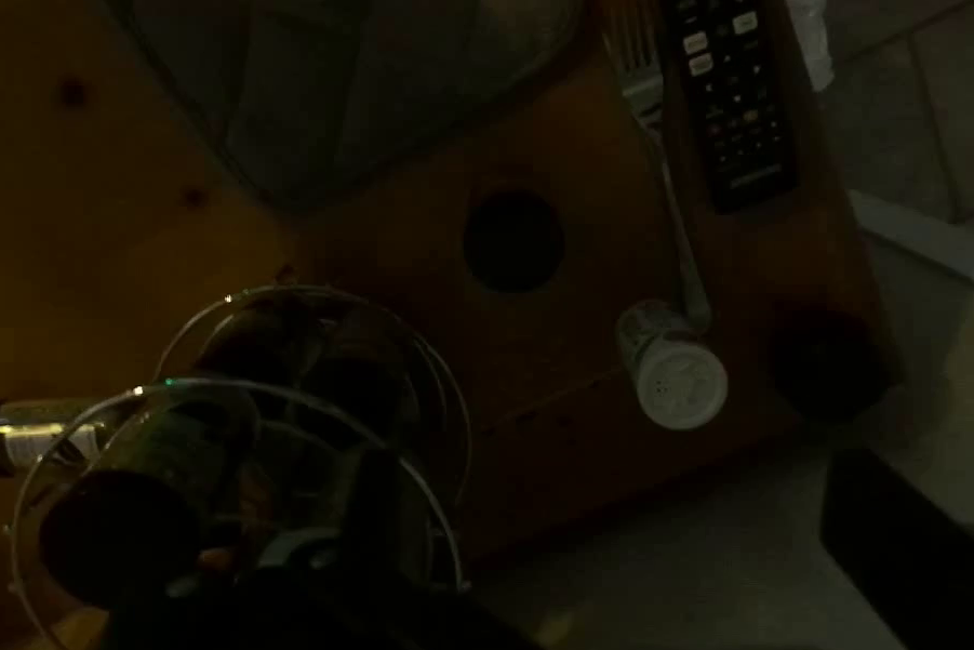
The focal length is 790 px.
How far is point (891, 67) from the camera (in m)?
1.086
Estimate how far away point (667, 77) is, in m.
0.398
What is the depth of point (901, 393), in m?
0.488
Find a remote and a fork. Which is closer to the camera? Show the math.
Remote: pixel (734, 102), depth ≈ 38.2 cm
Fork: pixel (675, 199), depth ≈ 42.3 cm
Comparison: 38.2 < 42.3
Closer to the camera: remote
